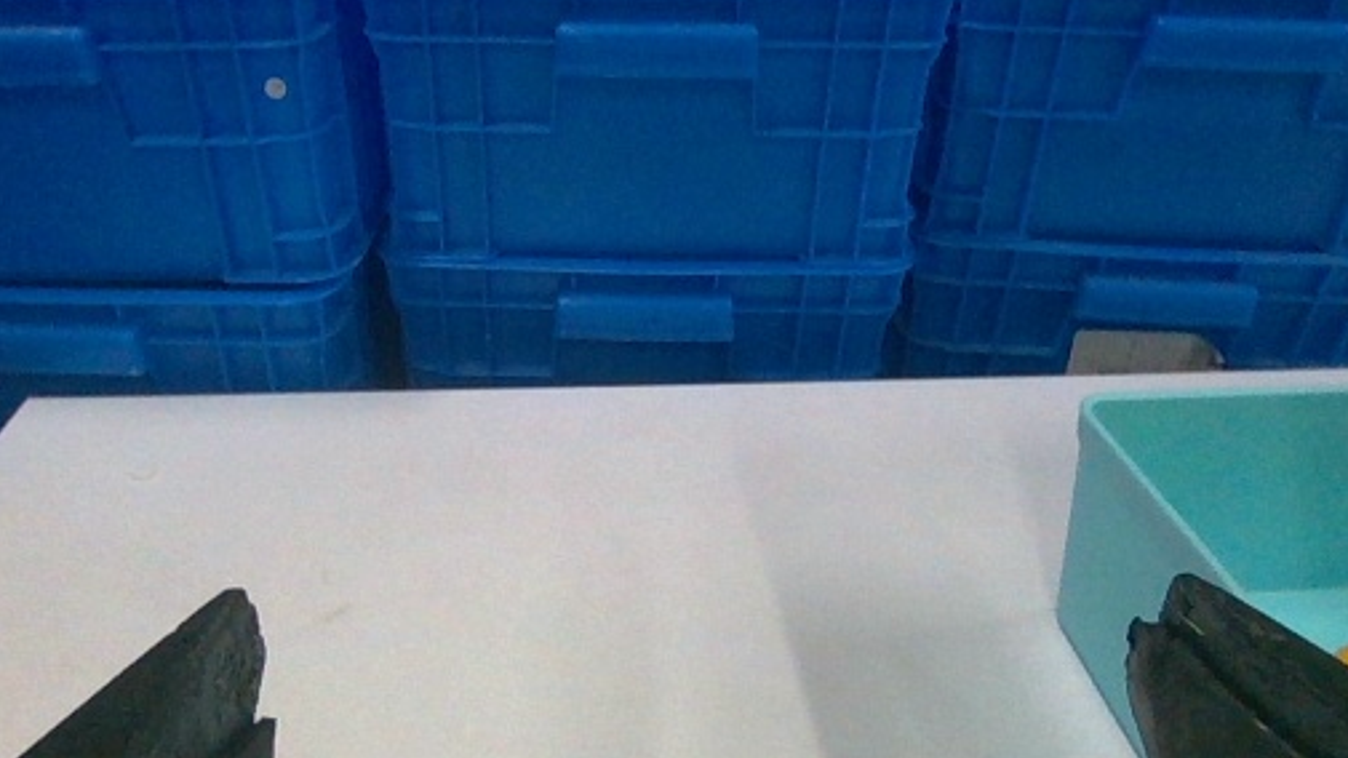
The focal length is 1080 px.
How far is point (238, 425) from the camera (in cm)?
56.8
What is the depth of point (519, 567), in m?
0.477
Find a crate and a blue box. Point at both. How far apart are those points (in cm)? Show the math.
Crate: pixel (679, 113), depth ≈ 58.0 cm
Blue box: pixel (481, 321), depth ≈ 64.6 cm
Gap across the image ≈ 15.8 cm
Depth gap = 64.6 - 58.0 = 6.6 cm
Total distance = √(gap across the image² + depth gap²) = √(15.8² + 6.6²) = 17.1 cm
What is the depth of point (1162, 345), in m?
0.689
